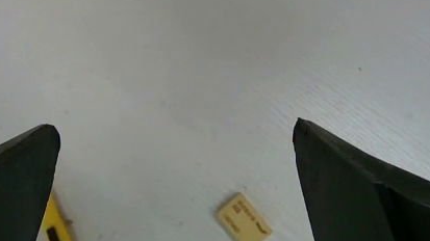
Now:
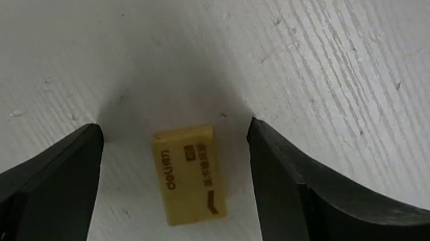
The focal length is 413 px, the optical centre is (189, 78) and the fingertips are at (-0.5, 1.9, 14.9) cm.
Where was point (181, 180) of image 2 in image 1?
[240, 225]
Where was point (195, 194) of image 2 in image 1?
[251, 230]
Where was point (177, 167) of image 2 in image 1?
[234, 219]
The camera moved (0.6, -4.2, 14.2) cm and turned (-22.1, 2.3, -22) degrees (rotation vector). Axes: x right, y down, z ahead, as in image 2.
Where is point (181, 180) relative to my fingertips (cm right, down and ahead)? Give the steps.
In image 1: (240, 225)
Lens distortion: small
Without the rotation = (240, 225) rotated by (22.1, -2.3, 22) degrees = (195, 68)
Parallax in y = 68 - 180 = -112 px
Pixels from centre = 68 - 78 = -10 px
Depth = (focal length * move down - pixels from centre * move ahead) / parallax = (413 * (-4.2) - (-10) * 14.2) / (-112) = (-1734.6 - (-142)) / (-112) = -1592.6 / (-112) = 14.2 cm
Right of the camera = (x - centre x) * depth / focal length = (181 - 189) * 14.2 / 413 = -0.3 cm
Down from the camera = (y - centre y) * depth / focal length = (180 - 78) * 14.2 / 413 = 3.5 cm
From the fingertips = (right, down, depth) - fingertips = (-0.3, 3.5, 14.2) - (-0.5, 1.9, 14.9) = (0.2, 1.6, -0.7) cm
Between the fingers? yes
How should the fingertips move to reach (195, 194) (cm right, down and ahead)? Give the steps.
In image 1: (251, 230)
Lens distortion: small
Without the rotation = (251, 230) rotated by (22.1, -2.3, 22) degrees = (203, 76)
Parallax in y = 76 - 194 = -118 px
Pixels from centre = 76 - 78 = -2 px
Depth = (focal length * move down - pixels from centre * move ahead) / parallax = (413 * (-4.2) - (-2) * 14.2) / (-118) = (-1734.6 - (-28.4)) / (-118) = -1706.2 / (-118) = 14.5 cm
Right of the camera = (x - centre x) * depth / focal length = (195 - 189) * 14.5 / 413 = 0.2 cm
Down from the camera = (y - centre y) * depth / focal length = (194 - 78) * 14.5 / 413 = 4.1 cm
From the fingertips = (right, down, depth) - fingertips = (0.2, 4.1, 14.5) - (-0.5, 1.9, 14.9) = (0.7, 2.2, -0.4) cm
Between the fingers? yes
